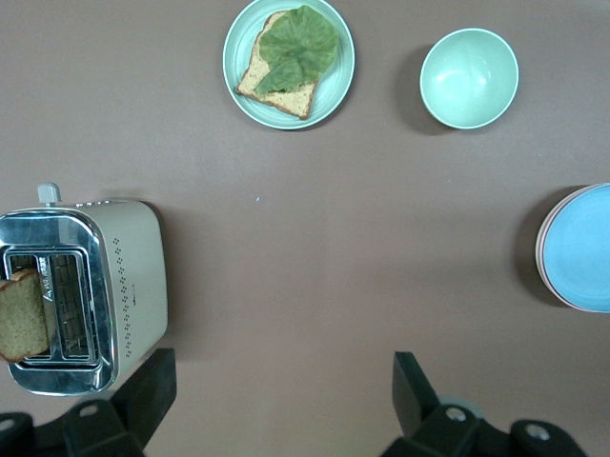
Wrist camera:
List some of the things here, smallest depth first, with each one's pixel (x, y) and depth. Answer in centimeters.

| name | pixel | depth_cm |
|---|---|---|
| silver toaster | [100, 267] | 45.5 |
| bread slice | [23, 325] | 45.5 |
| green lettuce leaf | [300, 46] | 54.0 |
| mint green bowl | [469, 78] | 55.4 |
| bread slice | [298, 103] | 56.1 |
| mint green plate | [335, 85] | 56.9 |
| blue plate | [573, 248] | 57.4 |

